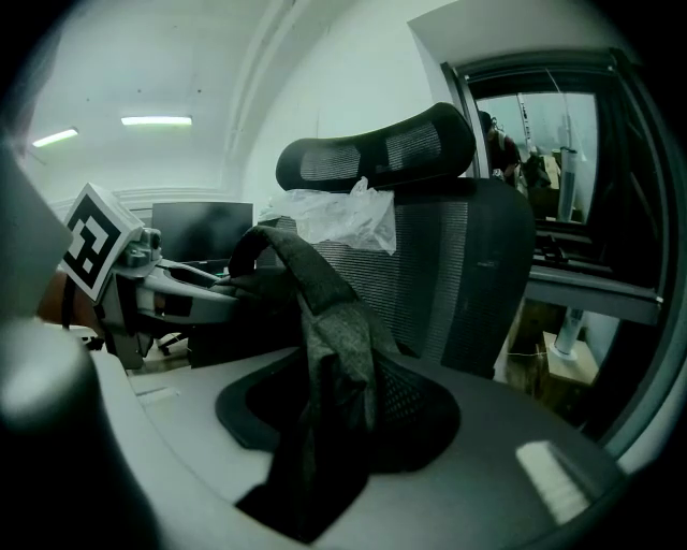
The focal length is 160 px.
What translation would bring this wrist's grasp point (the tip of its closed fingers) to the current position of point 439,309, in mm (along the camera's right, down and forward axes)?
(181, 19, 152)

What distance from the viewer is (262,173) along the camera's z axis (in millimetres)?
1647

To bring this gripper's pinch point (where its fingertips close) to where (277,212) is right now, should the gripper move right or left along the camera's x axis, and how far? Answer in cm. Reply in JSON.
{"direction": "left", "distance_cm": 12.8}

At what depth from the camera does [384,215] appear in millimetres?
255

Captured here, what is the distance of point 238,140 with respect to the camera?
7.603 ft

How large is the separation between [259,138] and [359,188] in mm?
2694

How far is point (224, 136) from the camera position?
7.047 ft

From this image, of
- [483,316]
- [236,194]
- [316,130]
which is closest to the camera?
[483,316]

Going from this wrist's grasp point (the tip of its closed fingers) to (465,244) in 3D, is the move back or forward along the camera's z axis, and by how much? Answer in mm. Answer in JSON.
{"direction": "forward", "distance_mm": 114}

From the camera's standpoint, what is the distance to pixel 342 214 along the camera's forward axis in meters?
0.266

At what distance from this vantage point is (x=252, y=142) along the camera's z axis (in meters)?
2.231

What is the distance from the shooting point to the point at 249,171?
7.685 feet

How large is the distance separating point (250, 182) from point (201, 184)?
1440 mm

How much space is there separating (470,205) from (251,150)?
3.388 metres

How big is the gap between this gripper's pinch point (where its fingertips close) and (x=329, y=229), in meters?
0.195

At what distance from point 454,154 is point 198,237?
1250mm

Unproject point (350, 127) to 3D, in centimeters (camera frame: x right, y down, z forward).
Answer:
(3.3, -51.5, 47.7)

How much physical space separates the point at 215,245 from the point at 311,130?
90.9 centimetres

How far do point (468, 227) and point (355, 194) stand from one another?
196 millimetres

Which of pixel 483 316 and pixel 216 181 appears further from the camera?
pixel 216 181

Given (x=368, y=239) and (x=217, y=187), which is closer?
(x=368, y=239)

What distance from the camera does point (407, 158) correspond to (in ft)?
0.769

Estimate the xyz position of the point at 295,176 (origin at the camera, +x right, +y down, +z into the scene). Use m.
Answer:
(-0.096, -0.196, 0.309)

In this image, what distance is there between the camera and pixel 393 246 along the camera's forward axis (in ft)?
0.818

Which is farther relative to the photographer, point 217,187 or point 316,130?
point 217,187

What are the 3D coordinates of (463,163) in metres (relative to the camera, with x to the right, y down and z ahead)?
(0.171, -0.149, 0.173)

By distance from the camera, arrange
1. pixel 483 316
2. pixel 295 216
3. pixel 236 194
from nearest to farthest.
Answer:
pixel 483 316
pixel 295 216
pixel 236 194
